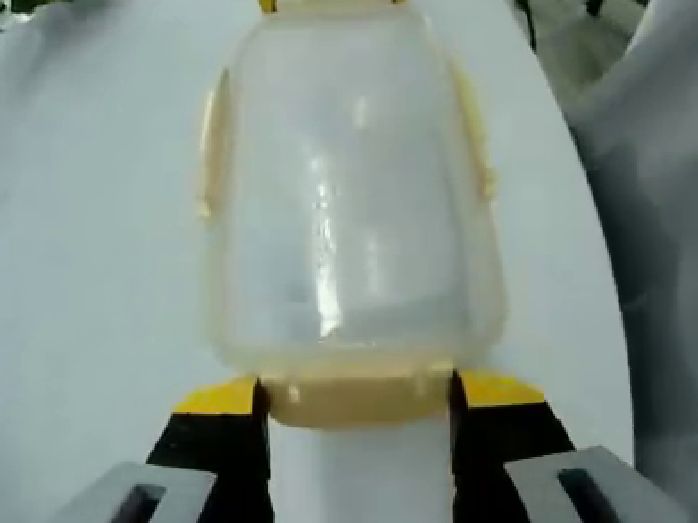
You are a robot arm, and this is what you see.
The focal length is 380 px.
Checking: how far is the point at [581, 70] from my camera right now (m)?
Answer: Its depth is about 1.044 m.
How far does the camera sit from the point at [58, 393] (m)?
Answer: Somewhere near 0.249 m.
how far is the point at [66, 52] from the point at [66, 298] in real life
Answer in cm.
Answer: Best guess: 36.4 cm.
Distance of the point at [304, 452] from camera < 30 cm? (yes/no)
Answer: Yes.
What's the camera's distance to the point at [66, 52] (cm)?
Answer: Roughly 36.2 cm from the viewpoint.
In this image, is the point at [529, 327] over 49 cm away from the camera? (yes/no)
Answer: No.
